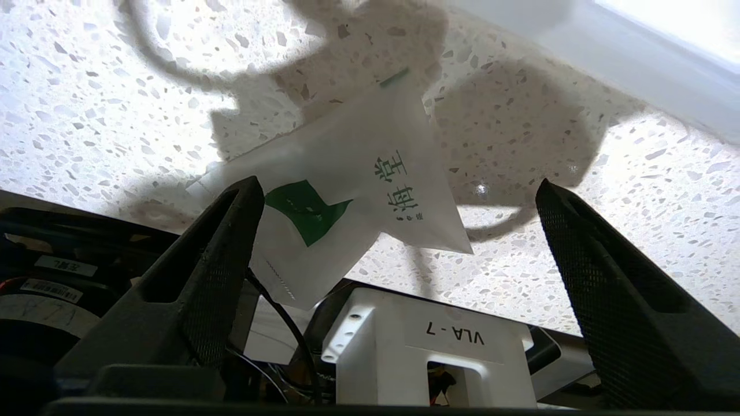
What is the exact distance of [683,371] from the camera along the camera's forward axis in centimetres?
6.6

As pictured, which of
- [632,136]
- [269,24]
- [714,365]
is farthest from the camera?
[632,136]

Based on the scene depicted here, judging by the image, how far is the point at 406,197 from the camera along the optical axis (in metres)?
0.119

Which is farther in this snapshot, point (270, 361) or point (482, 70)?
point (270, 361)

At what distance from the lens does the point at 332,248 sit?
14.7 centimetres

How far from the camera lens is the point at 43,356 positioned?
27.1 centimetres

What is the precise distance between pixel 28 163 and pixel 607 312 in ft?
0.669

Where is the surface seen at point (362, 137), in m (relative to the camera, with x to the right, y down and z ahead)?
(-0.002, -0.023, 0.114)

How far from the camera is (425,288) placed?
197 mm

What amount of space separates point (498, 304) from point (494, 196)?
0.271 feet

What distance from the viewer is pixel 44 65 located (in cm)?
12.0

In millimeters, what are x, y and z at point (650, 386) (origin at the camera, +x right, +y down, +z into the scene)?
(56, 35, 75)

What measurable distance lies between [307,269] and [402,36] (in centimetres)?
9.0

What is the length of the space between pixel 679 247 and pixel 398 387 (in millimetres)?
224

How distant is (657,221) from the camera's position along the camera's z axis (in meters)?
0.156

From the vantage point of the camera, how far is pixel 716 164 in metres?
0.135

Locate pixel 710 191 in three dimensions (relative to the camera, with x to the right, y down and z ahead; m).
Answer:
(0.132, -0.008, 0.144)

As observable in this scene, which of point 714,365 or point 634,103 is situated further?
point 634,103

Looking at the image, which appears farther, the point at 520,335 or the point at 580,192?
the point at 520,335

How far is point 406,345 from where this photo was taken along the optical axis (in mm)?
336

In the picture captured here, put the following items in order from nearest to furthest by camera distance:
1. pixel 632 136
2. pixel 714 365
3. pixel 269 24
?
pixel 714 365 < pixel 269 24 < pixel 632 136

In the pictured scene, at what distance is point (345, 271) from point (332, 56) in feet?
0.265

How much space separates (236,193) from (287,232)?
0.042m
